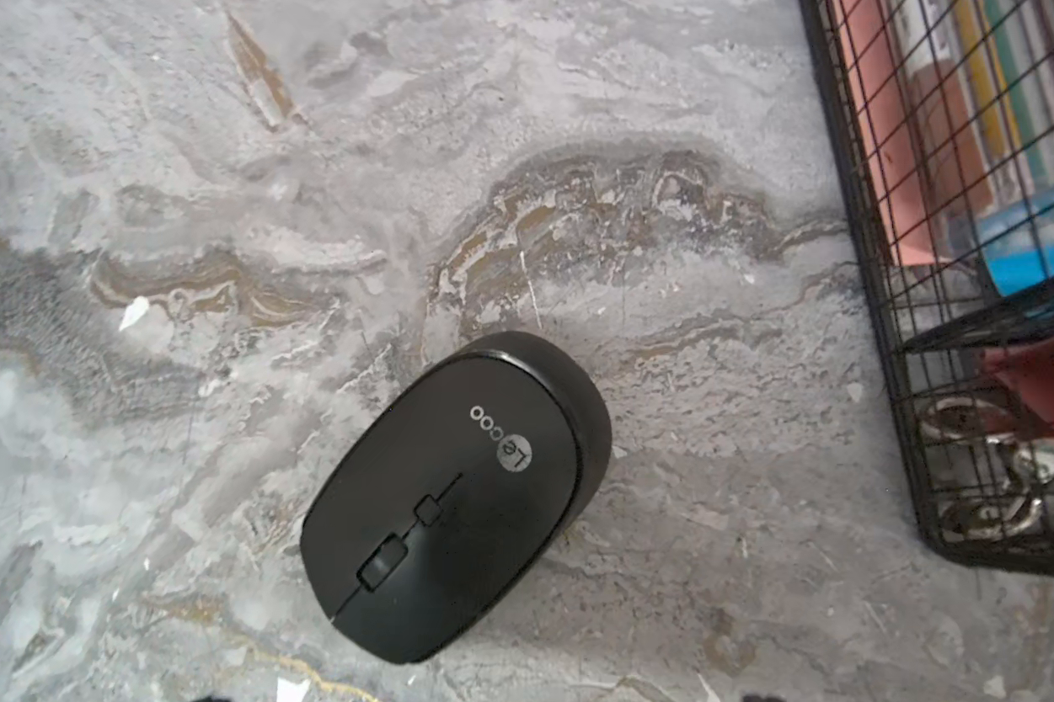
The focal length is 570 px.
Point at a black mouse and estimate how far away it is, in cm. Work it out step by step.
Location: (475, 466)
Edges: (333, 622), (574, 363)
Size in pixels = sqrt((574 - 333)**2 + (622 - 363)**2) = 354 px
Real size ~ 9.6 cm
Distance from the camera = focal length * real size / size in pixels = 570 * 9.6 / 354 = 15.5 cm
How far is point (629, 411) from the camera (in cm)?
18.1
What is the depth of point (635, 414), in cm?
18.1
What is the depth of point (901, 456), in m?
0.175
